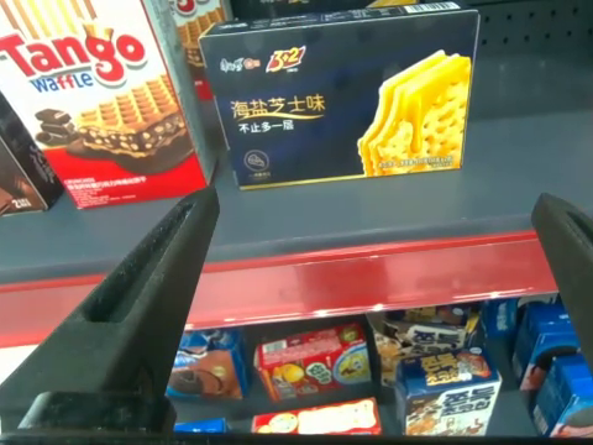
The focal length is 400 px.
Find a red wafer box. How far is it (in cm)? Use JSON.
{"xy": [350, 418], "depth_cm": 49.5}
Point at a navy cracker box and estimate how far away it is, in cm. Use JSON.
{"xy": [341, 84], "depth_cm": 24.7}
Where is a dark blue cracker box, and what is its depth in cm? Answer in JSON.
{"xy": [570, 415], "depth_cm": 47.0}
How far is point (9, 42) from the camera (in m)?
0.21
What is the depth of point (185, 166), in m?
0.27
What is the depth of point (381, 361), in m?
0.60
